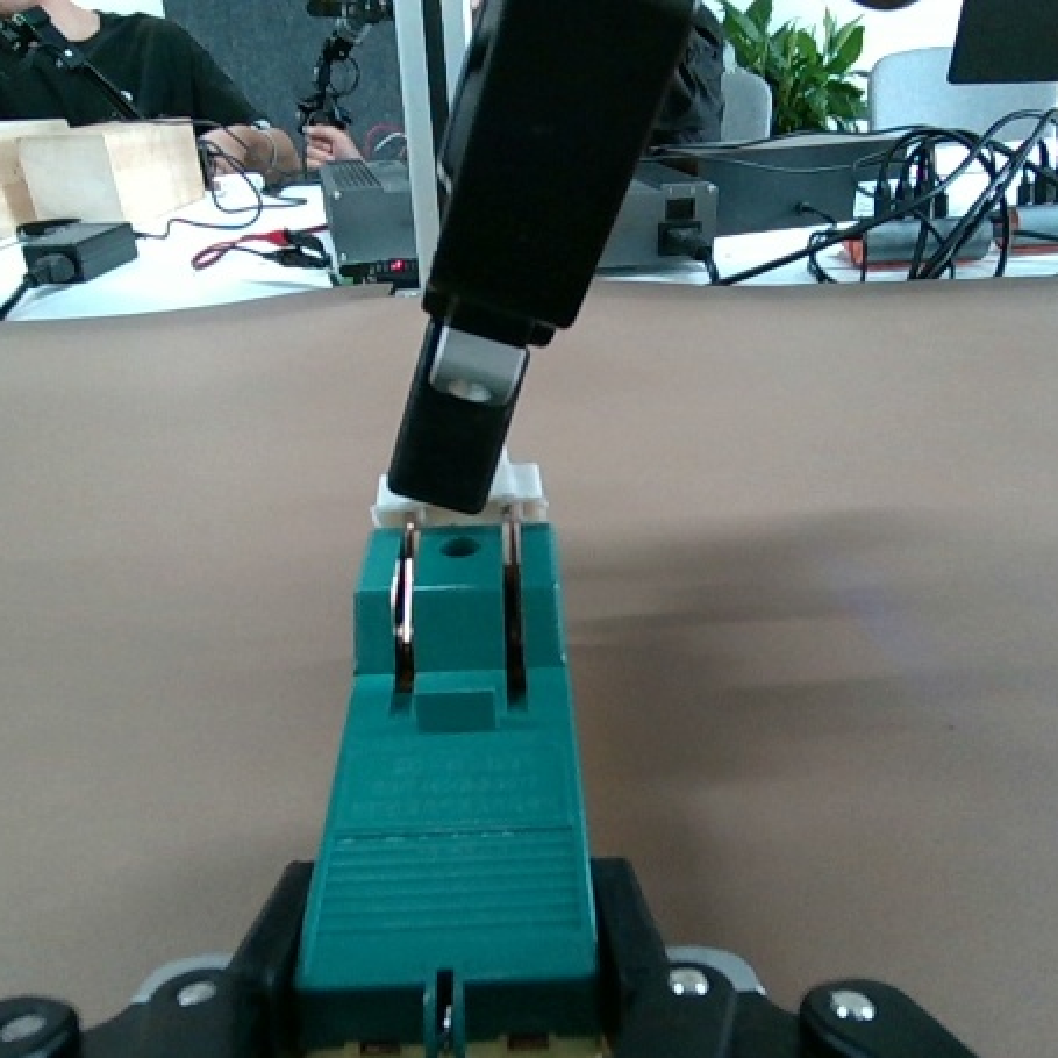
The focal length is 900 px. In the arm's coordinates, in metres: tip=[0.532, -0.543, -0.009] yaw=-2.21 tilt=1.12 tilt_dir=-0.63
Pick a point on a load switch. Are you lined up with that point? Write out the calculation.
Load switch: at (459, 766)
Going straight down, the gripper lands at: (462, 908)
Offset right in the picture ≈ 0.002 m
Offset up in the picture ≈ 0.004 m
Picture right, in the arm's axes = (cos(yaw), sin(yaw)) = (cos(-2.21), sin(-2.21)) = (-0.597, -0.803)
Picture up, in the arm's axes = (-sin(yaw), cos(yaw)) = (0.803, -0.597)
Move = offset right * picture right + offset up * picture up = 0.002 * (-0.597, -0.803) + 0.004 * (0.803, -0.597) = (0.002, -0.004) m
Target = tip + move = (0.532, -0.543) + (0.002, -0.004) = (0.534, -0.547) m
Length of the move = sqrt(0.002^2 + (-0.004)^2) = 0.004 m
Lined up (within 0.02 m)? 0.004 < 0.02, so yes
